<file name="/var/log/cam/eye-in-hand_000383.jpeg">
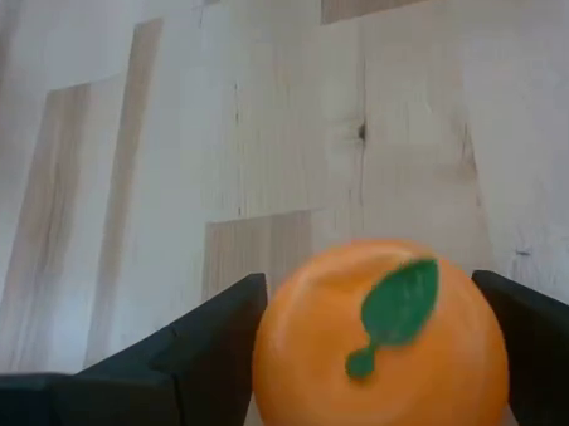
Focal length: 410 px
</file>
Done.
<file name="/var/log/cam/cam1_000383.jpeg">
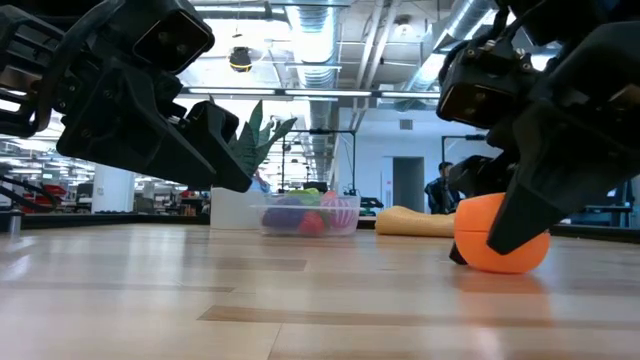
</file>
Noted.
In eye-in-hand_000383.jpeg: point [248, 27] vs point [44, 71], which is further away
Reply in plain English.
Between point [248, 27] and point [44, 71], the object deeper in the scene is point [44, 71].

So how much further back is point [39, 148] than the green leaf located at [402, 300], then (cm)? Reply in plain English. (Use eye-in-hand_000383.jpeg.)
With the green leaf located at [402, 300] set to zero depth, point [39, 148] sits at 9.2 centimetres.

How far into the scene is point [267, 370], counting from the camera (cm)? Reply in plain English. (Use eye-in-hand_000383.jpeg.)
Point [267, 370] sits 7.6 centimetres from the camera.

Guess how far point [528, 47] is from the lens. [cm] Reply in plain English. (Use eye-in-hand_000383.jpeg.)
Point [528, 47] has a depth from the camera of 10.8 centimetres.

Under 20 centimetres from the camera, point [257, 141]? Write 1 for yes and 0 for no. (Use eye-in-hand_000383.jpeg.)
1

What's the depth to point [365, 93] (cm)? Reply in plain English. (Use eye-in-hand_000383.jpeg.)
Looking through the camera, point [365, 93] is about 12.2 centimetres away.

